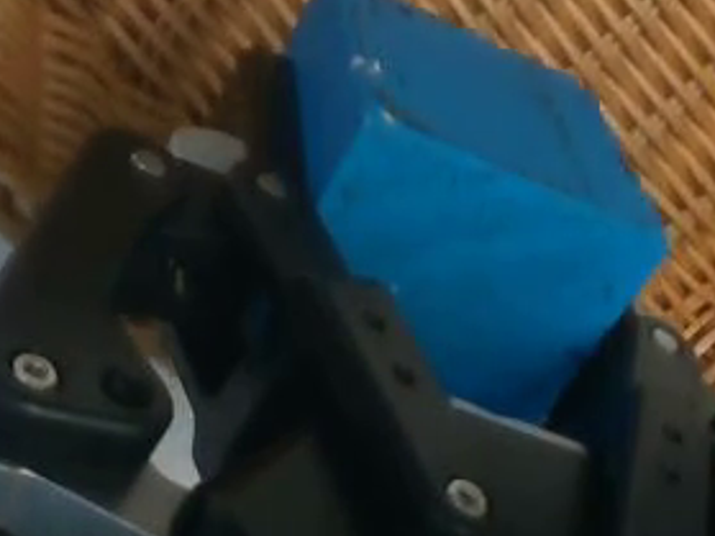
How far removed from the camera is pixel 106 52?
33.7 cm

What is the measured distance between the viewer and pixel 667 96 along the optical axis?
38.5cm

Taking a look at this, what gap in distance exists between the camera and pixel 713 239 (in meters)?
0.410

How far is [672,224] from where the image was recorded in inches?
15.82

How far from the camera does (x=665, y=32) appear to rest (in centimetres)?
37.5
